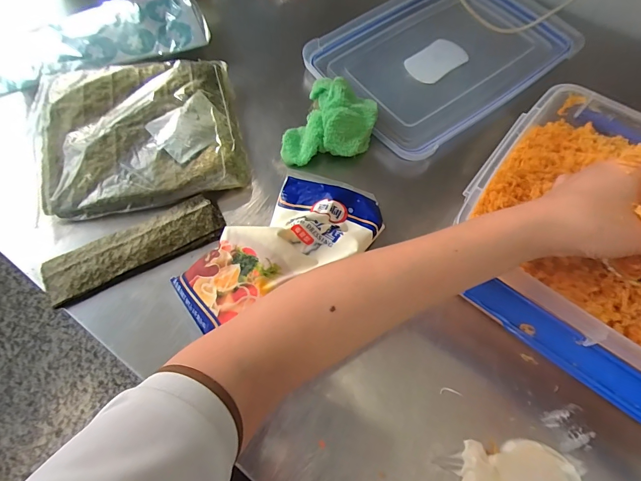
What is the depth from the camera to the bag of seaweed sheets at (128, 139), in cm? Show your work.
Opposite edges: (35, 151), (235, 116)
Actual size parallel to the image plane ≈ 25.2 cm
Size in the image = √((235 − 35)² + (151 − 116)²) = 203 px
Focal length ≈ 360 px
Depth = focal length × actual size / size in the image = 360 × 25.2 / 203 = 44.7 cm
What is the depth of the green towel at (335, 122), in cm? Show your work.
Opposite edges: (283, 134), (371, 134)
Actual size parallel to the image plane ≈ 11.1 cm
Size in the image = 371 − 283 = 88 px
Depth = focal length × actual size / size in the image = 360 × 11.1 / 88 = 45.4 cm
